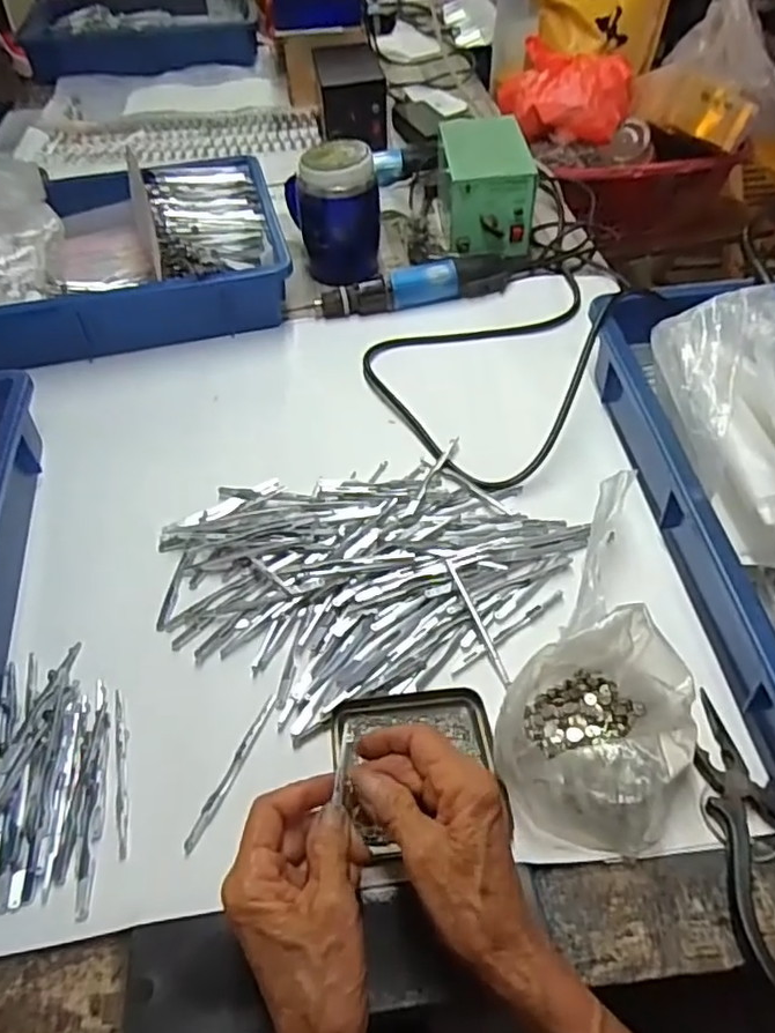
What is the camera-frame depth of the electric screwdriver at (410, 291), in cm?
74.0
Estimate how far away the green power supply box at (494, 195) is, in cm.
79.4
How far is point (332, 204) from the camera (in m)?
0.72
